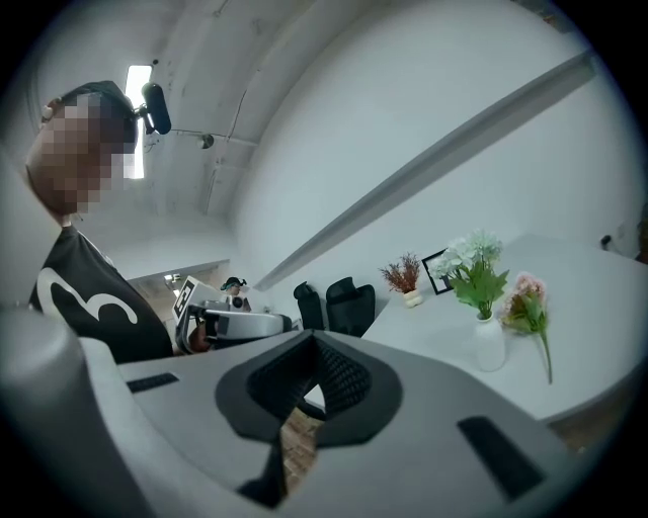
[request] From the camera's viewpoint, is the point at (358, 258) closer in than the point at (400, 285)?
a. Yes
b. No
[reply] b
[request] Could you work out the distance between the point at (400, 285) and the point at (231, 306)?
a. 0.53 meters
b. 0.77 meters
[reply] b
[request] What depth would a depth sensor at the camera report for the point at (280, 238)?
a. 7.51 meters
b. 4.59 meters
c. 1.71 meters
d. 2.80 meters
[reply] c
[request] is the camera less than 0.6 meters away from the point at (347, 240)
a. Yes
b. No
[reply] b
